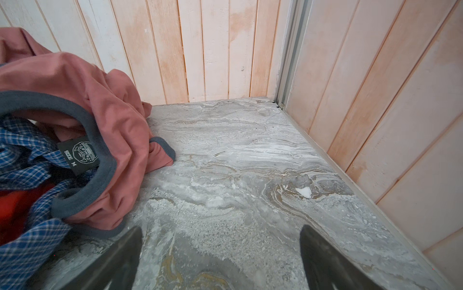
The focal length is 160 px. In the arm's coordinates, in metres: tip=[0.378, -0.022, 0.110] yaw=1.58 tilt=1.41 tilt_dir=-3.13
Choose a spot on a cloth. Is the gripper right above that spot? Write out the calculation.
Cloth: pixel (57, 91)
Going straight down, the gripper lands: below the image
Offset right in the image ~ -0.163 m
Offset up in the image ~ 0.118 m
Image right, in the arm's axes = (cos(yaw), sin(yaw)) = (cos(1.58), sin(1.58)) = (-0.009, 1.000)
Image up, in the arm's axes = (-sin(yaw), cos(yaw)) = (-1.000, -0.009)
Move = offset right * image right + offset up * image up = -0.163 * (-0.009, 1.000) + 0.118 * (-1.000, -0.009) = (-0.117, -0.164) m
Target = tip + move = (0.378, -0.022) + (-0.117, -0.164) = (0.261, -0.186) m
Distance to move = sqrt((-0.117)**2 + (-0.164)**2) = 0.201 m
Lined up (within 0.02 m)? 0.201 >= 0.02, so no
